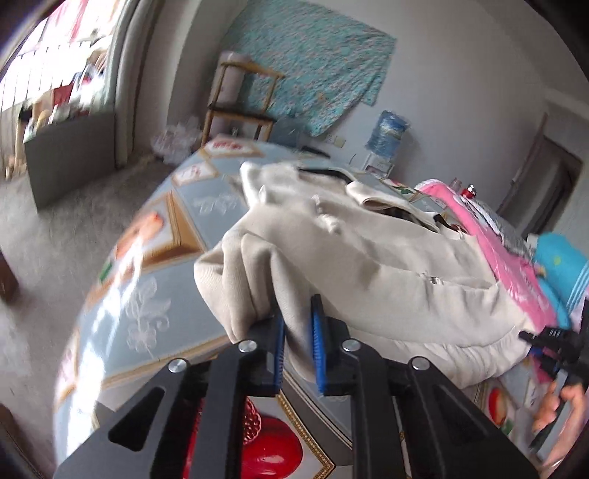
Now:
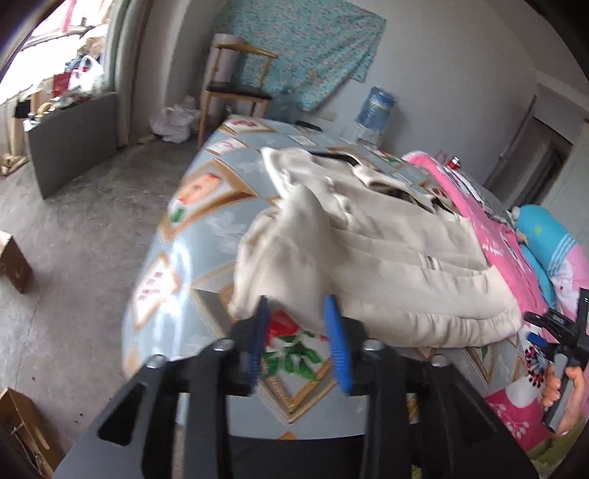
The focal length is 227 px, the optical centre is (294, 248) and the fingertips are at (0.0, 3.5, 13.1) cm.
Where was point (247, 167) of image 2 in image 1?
[206, 204]
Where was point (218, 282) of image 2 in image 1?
[121, 393]
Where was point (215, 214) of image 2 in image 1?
[139, 279]
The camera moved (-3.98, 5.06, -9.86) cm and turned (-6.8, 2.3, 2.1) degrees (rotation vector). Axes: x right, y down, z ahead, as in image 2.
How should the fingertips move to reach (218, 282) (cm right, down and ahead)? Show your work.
Same point in image 1: (121, 393)
Lens distortion: too large to triangulate
Depth by eye: about 18.7 cm
Right of the camera: about -6.5 cm
Down from the camera: about 2.9 cm
Offset = (right, down, depth) - fingertips = (-6.5, 2.9, 18.7) - (0.0, 3.5, 13.1) = (-6.5, -0.6, 5.6) cm
If I closed now, would that point be between the fingertips? no
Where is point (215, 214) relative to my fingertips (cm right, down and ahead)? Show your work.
Same point in image 1: (139, 279)
Lens distortion: too large to triangulate
Depth by eye: about 24.3 cm
Right of the camera: about -8.8 cm
Down from the camera: about -3.8 cm
Offset = (right, down, depth) - fingertips = (-8.8, -3.8, 24.3) - (0.0, 3.5, 13.1) = (-8.8, -7.3, 11.2) cm
If I closed now, would that point be between the fingertips? no
